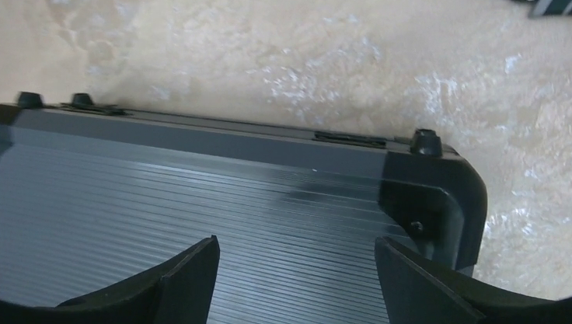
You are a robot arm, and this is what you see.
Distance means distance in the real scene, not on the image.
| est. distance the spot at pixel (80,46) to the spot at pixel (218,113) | 0.152m |
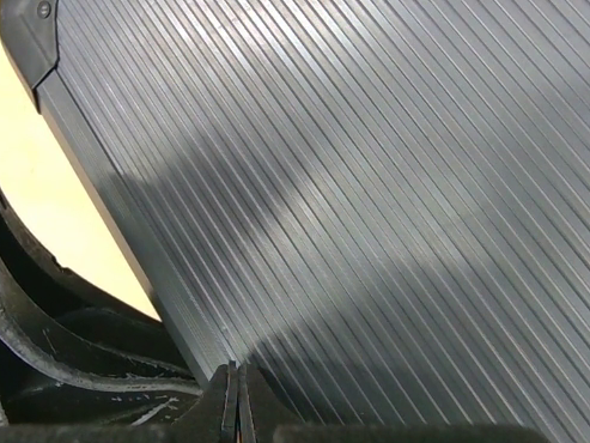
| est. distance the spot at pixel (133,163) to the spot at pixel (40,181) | 0.185m |
